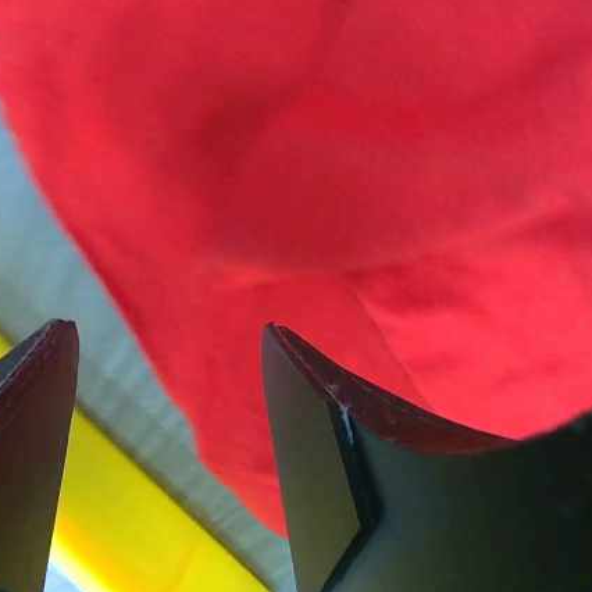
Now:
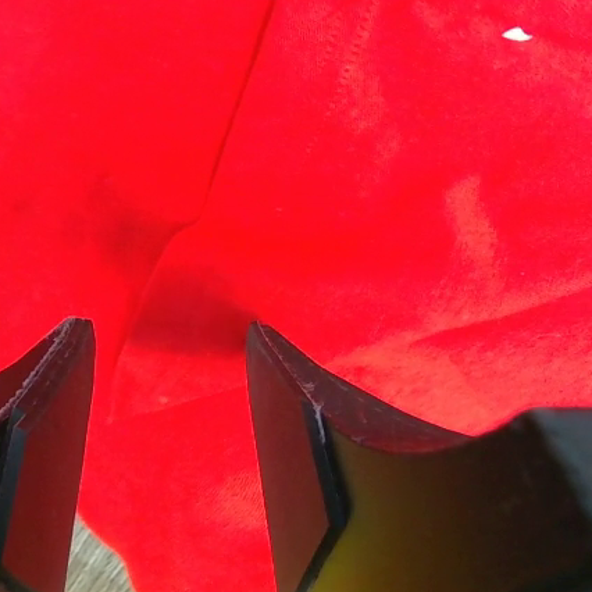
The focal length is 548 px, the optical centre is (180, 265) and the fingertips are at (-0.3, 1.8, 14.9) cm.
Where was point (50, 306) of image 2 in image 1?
[156, 177]
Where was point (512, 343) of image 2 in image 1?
out of view
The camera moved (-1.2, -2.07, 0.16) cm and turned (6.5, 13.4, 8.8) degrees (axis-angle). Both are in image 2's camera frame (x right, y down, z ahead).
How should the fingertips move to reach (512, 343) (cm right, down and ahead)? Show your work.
Match in image 1: out of view, so can't triangulate
Depth by eye ≈ 15.6 cm
Right of the camera ≈ 9.6 cm
Down from the camera ≈ 2.3 cm
From the fingertips = (right, down, depth) − fingertips = (9.6, 2.3, 15.6) − (-0.3, 1.8, 14.9) = (9.9, 0.5, 0.7) cm
Between the fingers? no
